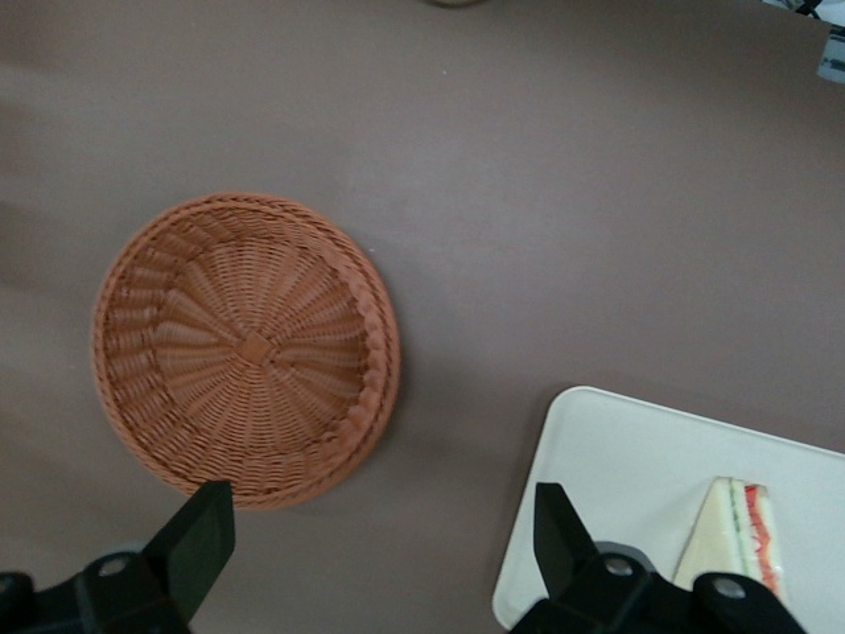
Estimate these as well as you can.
**What's the approach-axis offset to the sandwich @ [740, 527] from the fingertips?
[A] 0.28 metres
[B] 0.18 metres
[C] 0.11 metres**
[A] 0.28 metres

**What's the approach-axis offset to the reddish-brown woven basket @ [244, 349] from the fingertips?
[A] 0.72 metres
[B] 0.35 metres**
[B] 0.35 metres

**What's the approach-axis offset to the cream tray @ [621, 489] from the fingertips?
[A] 0.32 metres
[B] 0.18 metres
[C] 0.57 metres
[D] 0.10 metres**
[A] 0.32 metres

**Left or right: which way must the jaws travel to line up with the reddish-brown woven basket @ [244, 349]?
[A] right
[B] left**
[B] left

**What left/right and up/down correction puts the cream tray @ [621, 489] dead ahead of the jaws?
[A] 0.21 metres to the right; 0.17 metres down
[B] 0.21 metres to the left; 0.17 metres down
[C] 0.21 metres to the right; 0.17 metres up
[D] 0.21 metres to the left; 0.17 metres up**
[A] 0.21 metres to the right; 0.17 metres down

**Should you shift left or right to be lined up with the sandwich @ [740, 527]?
[A] left
[B] right**
[B] right

